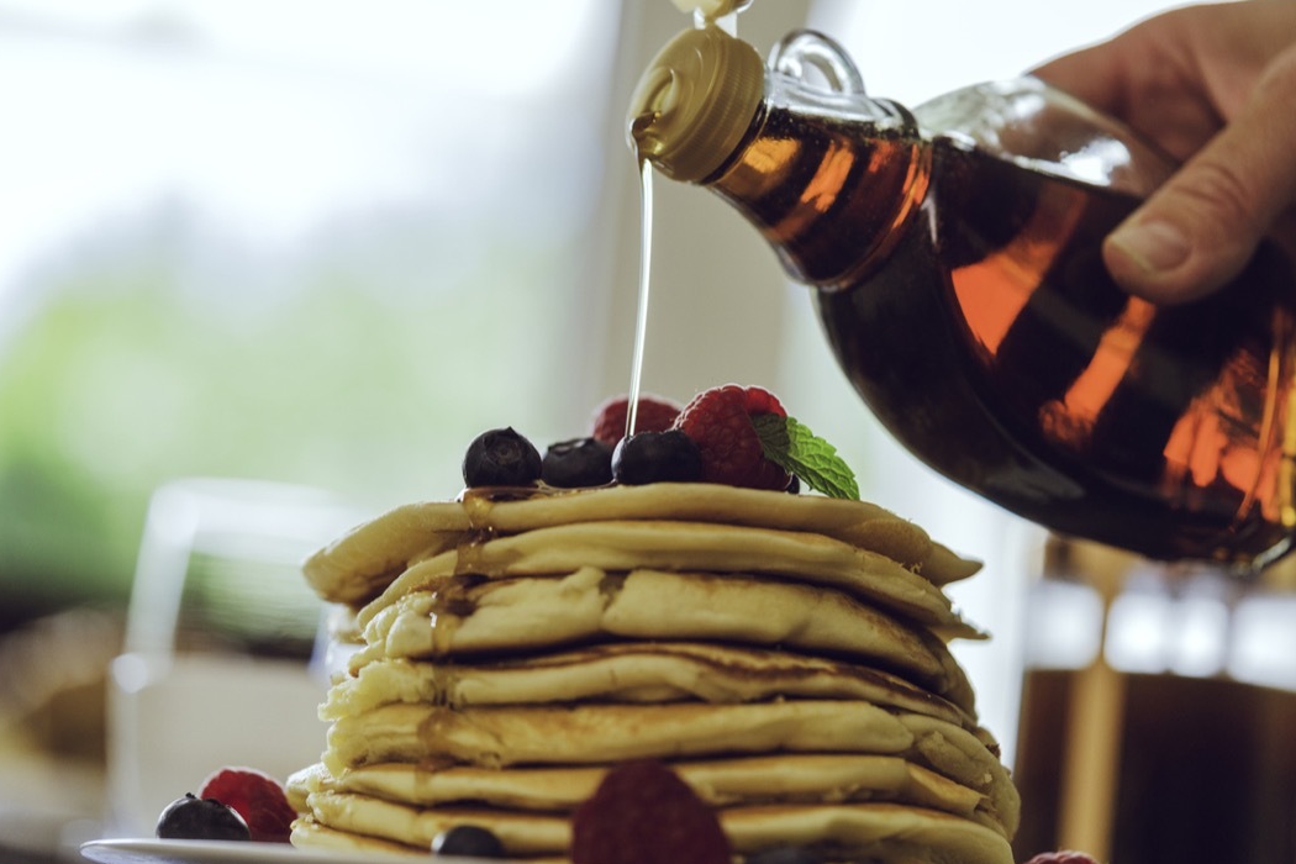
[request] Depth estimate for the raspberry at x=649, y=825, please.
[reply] approximately 376mm
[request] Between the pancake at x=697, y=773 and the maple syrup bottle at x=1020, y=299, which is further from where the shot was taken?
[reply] the maple syrup bottle
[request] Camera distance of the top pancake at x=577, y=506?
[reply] approximately 426mm
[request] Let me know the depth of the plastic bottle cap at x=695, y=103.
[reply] approximately 445mm
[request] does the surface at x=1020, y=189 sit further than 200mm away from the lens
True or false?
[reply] true
